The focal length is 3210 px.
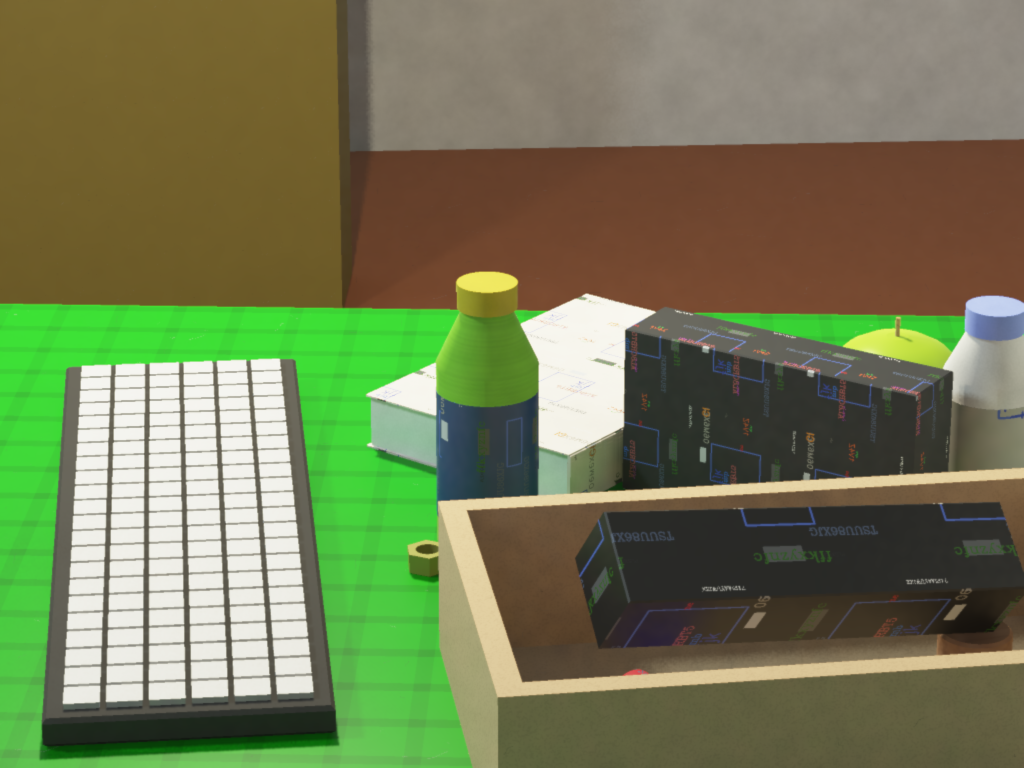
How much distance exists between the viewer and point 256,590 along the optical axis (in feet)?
5.041

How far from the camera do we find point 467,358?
1.577m

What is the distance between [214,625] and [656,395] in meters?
0.288

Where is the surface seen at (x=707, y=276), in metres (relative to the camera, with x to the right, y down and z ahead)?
(0.235, -0.129, 3.856)

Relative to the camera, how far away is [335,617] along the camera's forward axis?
5.079 ft

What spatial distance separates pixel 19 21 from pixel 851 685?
2.446 meters

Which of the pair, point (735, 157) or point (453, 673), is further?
point (735, 157)

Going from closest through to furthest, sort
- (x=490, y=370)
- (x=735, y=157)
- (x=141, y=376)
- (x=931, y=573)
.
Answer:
(x=931, y=573), (x=490, y=370), (x=141, y=376), (x=735, y=157)

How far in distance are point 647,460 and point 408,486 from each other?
0.127m

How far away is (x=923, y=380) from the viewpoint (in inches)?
62.66

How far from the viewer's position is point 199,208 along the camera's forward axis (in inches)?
145.16

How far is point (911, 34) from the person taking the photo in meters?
4.308

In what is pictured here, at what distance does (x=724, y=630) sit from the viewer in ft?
4.579

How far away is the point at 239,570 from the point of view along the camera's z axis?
155.8 centimetres

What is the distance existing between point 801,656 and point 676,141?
2.878 m

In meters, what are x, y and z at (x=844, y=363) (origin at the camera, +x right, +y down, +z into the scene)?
(0.167, -0.010, 1.613)

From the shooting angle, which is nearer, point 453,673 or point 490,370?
point 453,673
